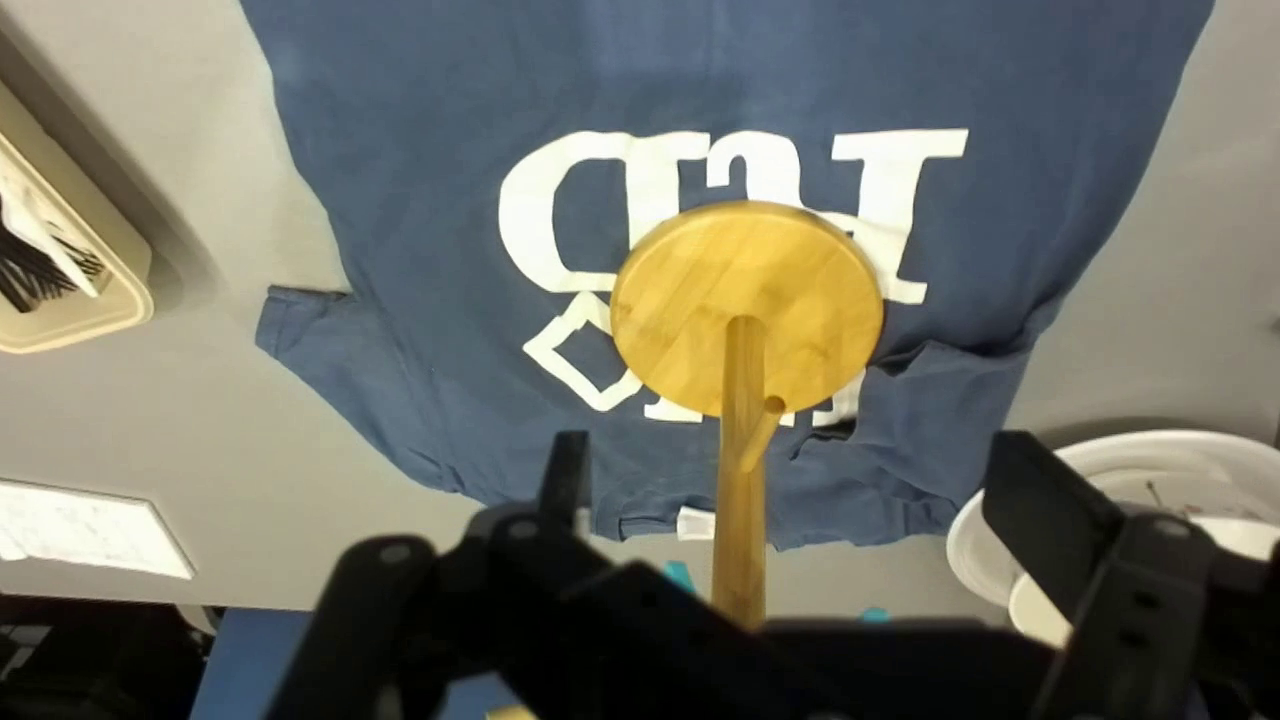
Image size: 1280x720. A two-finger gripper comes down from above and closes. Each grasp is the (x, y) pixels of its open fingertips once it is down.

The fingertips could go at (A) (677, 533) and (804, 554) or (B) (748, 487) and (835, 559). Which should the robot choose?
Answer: A

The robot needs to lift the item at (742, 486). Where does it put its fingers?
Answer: [[699, 517], [795, 568]]

